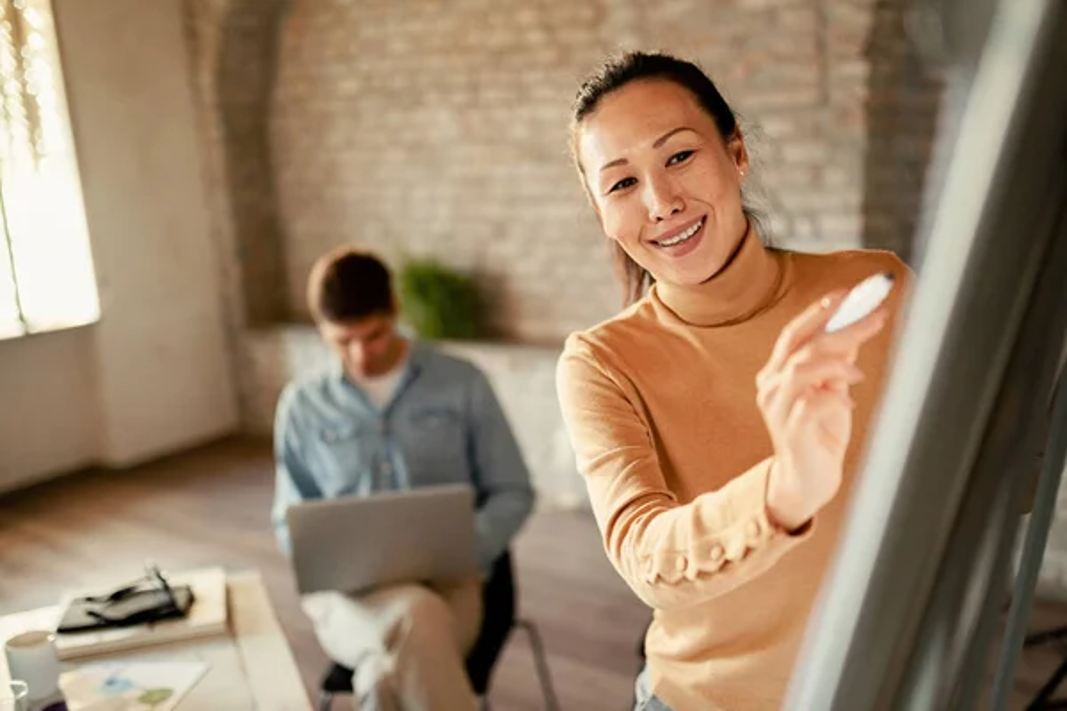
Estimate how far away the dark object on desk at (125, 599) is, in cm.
170.8
